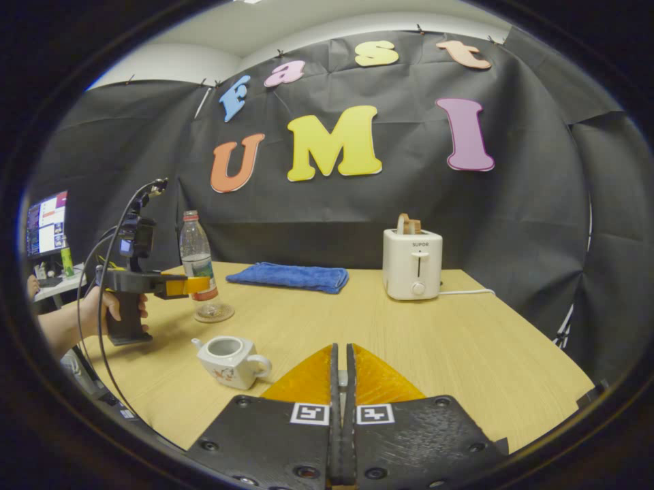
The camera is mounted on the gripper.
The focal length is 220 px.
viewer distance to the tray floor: Not in view.
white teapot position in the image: (228, 357)
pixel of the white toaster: (413, 263)
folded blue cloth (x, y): (289, 275)
